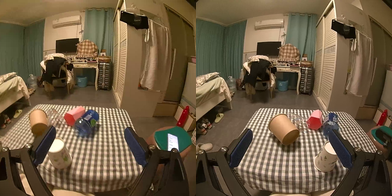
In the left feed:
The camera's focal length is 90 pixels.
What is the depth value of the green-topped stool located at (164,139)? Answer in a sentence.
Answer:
The distance from the camera to the green-topped stool located at (164,139) is 364 millimetres.
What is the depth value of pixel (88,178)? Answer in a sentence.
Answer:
The distance from the camera to pixel (88,178) is 181 millimetres.
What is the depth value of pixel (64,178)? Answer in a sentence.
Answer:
The distance from the camera to pixel (64,178) is 175 millimetres.
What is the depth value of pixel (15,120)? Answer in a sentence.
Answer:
The distance from the camera to pixel (15,120) is 989 millimetres.
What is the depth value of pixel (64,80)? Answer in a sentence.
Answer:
The distance from the camera to pixel (64,80) is 2335 millimetres.
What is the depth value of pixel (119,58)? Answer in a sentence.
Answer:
The distance from the camera to pixel (119,58) is 1748 millimetres.
